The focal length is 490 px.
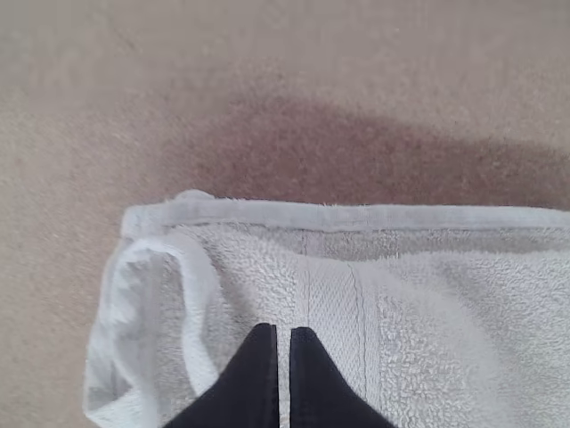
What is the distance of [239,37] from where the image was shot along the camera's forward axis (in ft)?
0.735

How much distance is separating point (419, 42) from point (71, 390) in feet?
0.829

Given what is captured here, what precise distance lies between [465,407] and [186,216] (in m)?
0.144

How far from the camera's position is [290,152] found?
221mm

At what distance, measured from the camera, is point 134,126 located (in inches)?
8.93

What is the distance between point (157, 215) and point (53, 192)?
7.7cm

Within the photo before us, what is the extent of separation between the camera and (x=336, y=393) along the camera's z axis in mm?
62

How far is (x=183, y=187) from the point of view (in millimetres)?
223

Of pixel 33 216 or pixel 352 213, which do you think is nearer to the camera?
pixel 352 213

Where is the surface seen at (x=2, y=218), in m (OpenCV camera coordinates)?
(-0.164, -0.003, 0.232)

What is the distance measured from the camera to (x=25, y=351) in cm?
22.7

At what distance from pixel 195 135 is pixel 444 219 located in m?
0.120

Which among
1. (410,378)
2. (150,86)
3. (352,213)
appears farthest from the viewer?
(150,86)

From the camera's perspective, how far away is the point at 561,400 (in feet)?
0.608

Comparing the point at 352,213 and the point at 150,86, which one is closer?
the point at 352,213

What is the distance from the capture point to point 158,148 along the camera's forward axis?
22.5cm

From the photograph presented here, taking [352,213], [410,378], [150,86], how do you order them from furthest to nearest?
1. [150,86]
2. [352,213]
3. [410,378]

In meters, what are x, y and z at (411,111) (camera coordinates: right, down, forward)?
(0.056, -0.053, 0.216)

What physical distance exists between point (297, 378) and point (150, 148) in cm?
18.2

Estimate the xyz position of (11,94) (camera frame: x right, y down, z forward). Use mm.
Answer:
(-166, -78, 235)

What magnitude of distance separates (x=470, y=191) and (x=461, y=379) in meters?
0.085

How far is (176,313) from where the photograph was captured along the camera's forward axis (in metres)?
0.191

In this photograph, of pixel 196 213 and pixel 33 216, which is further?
pixel 33 216
